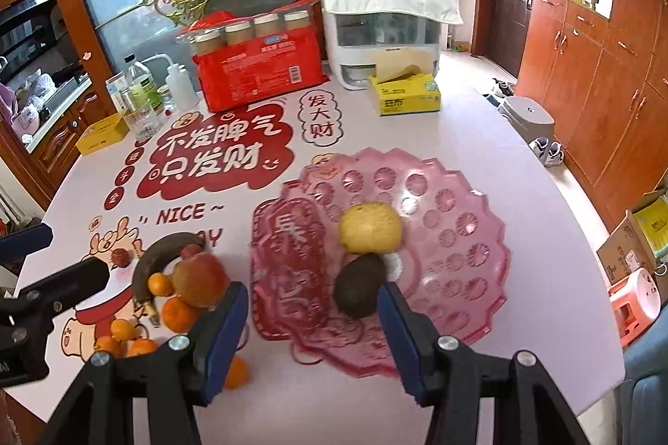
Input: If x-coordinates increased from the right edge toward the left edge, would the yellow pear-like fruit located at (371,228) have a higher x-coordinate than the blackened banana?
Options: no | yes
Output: no
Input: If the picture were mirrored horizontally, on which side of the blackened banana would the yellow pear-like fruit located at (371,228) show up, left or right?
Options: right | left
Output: left
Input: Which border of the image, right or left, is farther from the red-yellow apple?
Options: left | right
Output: right
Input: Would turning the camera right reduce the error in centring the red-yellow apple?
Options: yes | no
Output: no
